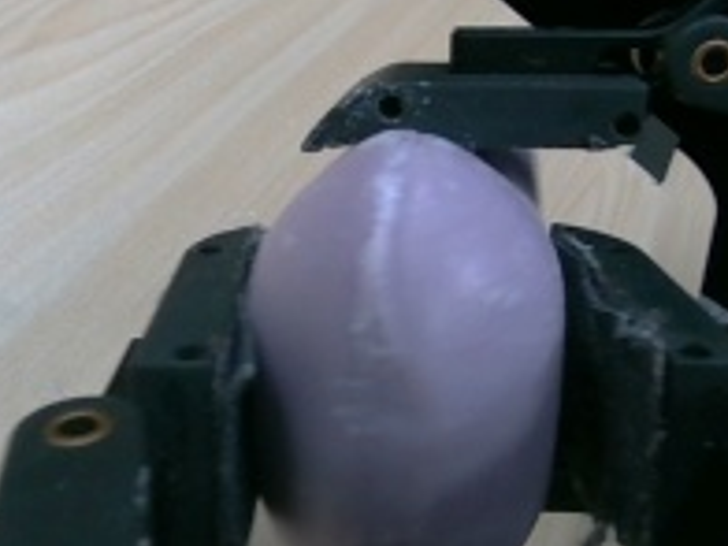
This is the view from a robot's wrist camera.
(1) Point x=466, y=146 is less than 1.5 inches from camera, true?
Solution: No.
(2) Quick one: depth of point x=332, y=432 (inches)? Digits only.
Solution: 3.0
(3) Depth reading at point x=228, y=451 (inches)? Digits only.
Solution: 3.0
(4) Work out how far point x=169, y=525 is from point x=228, y=451. Answer in inches. Digits only.
Solution: 0.3
(5) What's the length of the vector from point x=202, y=533 to point x=321, y=469 (inches)? Digits only.
Solution: 0.5
